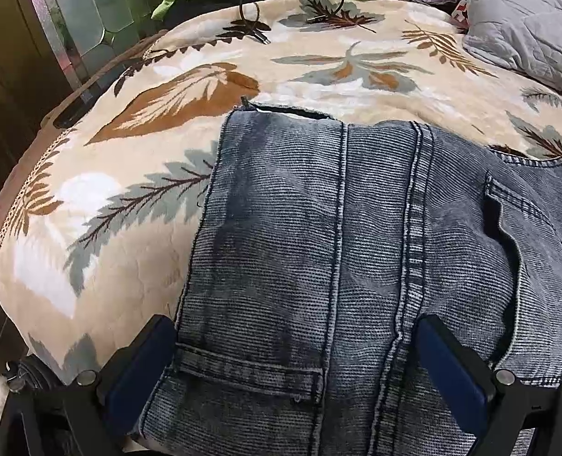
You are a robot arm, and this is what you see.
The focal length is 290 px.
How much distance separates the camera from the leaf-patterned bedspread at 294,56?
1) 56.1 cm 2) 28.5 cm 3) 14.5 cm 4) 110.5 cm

2

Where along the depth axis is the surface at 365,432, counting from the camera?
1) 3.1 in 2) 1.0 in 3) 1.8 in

1

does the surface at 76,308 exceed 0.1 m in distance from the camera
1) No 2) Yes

2

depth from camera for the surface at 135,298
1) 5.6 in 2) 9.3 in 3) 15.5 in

1

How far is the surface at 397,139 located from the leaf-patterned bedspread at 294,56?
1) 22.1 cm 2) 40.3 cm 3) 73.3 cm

1

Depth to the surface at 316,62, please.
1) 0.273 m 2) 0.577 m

1

